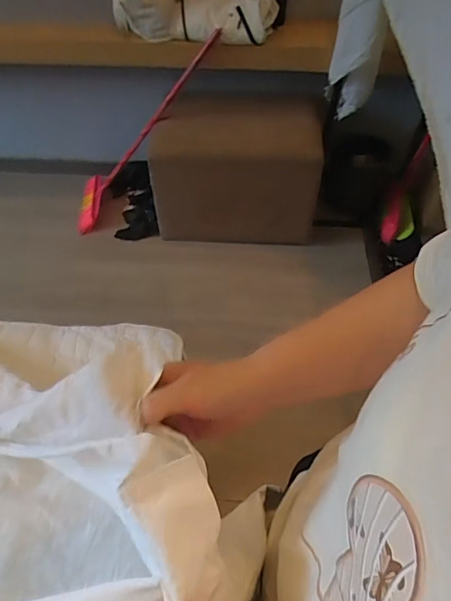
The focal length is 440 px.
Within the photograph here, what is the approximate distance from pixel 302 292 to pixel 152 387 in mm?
1431

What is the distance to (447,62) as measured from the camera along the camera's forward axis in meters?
1.02

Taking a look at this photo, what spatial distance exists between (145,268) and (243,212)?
461 mm

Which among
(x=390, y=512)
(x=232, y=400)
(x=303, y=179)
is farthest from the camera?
(x=303, y=179)

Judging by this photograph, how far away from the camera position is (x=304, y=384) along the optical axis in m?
0.36

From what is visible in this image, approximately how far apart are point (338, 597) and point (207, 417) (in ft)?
0.51

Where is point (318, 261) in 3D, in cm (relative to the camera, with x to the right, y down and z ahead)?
(37.6, -15.9, 179.1)

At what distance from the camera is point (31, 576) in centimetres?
64.3

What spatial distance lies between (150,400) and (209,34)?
1.46 meters

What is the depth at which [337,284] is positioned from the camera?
176.3 centimetres

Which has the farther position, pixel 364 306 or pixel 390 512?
pixel 364 306

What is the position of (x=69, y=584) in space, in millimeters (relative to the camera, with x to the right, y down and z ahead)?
(-229, 415, 649)

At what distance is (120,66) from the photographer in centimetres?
148.3

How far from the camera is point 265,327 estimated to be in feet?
5.43

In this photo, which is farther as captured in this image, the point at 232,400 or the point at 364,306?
the point at 364,306

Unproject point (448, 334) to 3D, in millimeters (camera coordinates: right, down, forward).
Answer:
(103, 15, 206)

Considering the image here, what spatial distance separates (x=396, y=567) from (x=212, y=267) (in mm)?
1519

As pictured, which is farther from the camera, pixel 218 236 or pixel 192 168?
pixel 218 236

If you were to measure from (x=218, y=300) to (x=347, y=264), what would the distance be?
0.58m

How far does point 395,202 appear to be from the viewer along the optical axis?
1.75 metres

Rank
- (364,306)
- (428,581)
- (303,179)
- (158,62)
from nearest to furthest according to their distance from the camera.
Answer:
(428,581) → (364,306) → (158,62) → (303,179)

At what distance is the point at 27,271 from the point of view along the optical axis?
173.9cm

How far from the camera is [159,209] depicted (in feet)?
5.58
